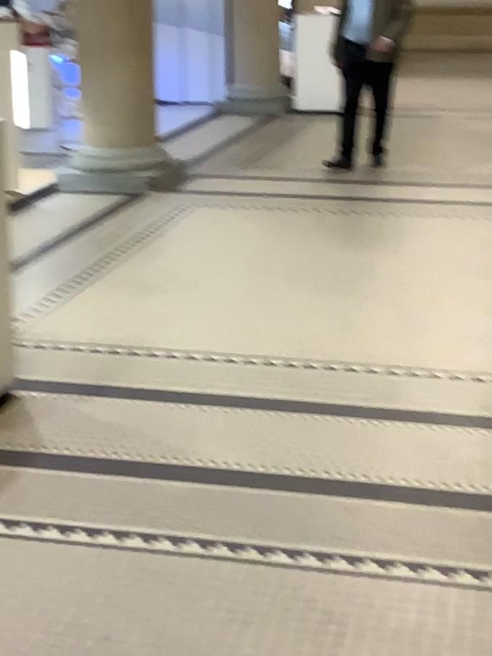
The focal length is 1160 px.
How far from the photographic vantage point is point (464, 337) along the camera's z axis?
4.80 m

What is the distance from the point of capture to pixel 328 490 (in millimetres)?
3510

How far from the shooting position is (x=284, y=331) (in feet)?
16.1

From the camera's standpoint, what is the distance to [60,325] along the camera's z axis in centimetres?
499

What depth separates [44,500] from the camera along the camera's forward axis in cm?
344

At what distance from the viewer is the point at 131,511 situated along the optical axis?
3.38 meters

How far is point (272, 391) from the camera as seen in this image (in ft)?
14.1
